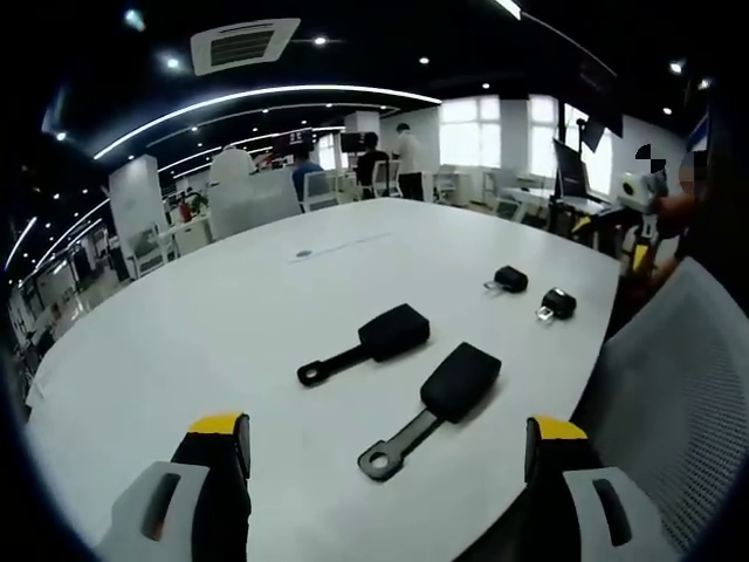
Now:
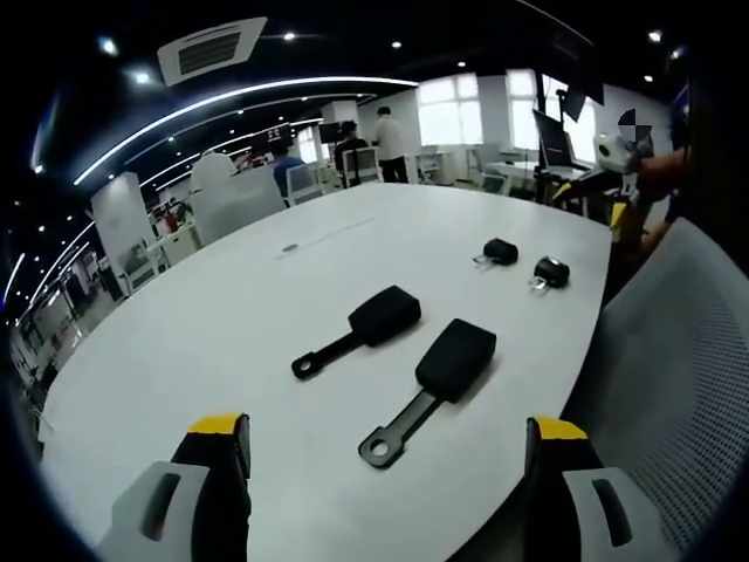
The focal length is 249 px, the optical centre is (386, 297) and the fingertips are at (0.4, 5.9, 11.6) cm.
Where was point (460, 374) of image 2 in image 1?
[463, 397]
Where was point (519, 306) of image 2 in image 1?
[525, 334]
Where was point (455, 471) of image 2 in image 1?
[451, 488]
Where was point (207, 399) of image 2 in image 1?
[208, 395]
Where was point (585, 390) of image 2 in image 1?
[582, 421]
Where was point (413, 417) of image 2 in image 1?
[414, 434]
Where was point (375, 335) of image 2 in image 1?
[383, 350]
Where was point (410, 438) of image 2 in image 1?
[409, 454]
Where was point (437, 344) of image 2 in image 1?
[443, 366]
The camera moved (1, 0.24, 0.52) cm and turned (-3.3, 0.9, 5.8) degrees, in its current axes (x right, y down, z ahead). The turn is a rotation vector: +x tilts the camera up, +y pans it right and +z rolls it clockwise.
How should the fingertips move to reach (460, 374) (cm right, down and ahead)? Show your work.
Match in image 1: (463, 397)
Lens distortion: small
Corrected for the turn = (463, 397) rotated by (3.3, -0.9, -5.8) degrees = (466, 372)
Parallax in x = 466 − 460 = 6 px, too small to triangulate
Estimated depth ≈ 19.8 cm
Right of the camera ≈ 6.2 cm
Down from the camera ≈ 6.5 cm
From the fingertips = (right, down, depth) − fingertips = (6.2, 6.5, 19.8) − (0.4, 5.9, 11.6) = (5.8, 0.6, 8.2) cm
Between the fingers? no
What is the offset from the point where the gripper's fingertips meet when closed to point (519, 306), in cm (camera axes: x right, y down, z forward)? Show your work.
Match in image 1: (525, 334)
Lens distortion: too large to triangulate
Estimated depth ≈ 29.3 cm
Right of the camera ≈ 17.2 cm
Down from the camera ≈ 1.1 cm
From the fingertips = (right, down, depth) − fingertips = (17.2, 1.1, 29.3) − (0.4, 5.9, 11.6) = (16.8, -4.8, 17.7) cm
Between the fingers? no
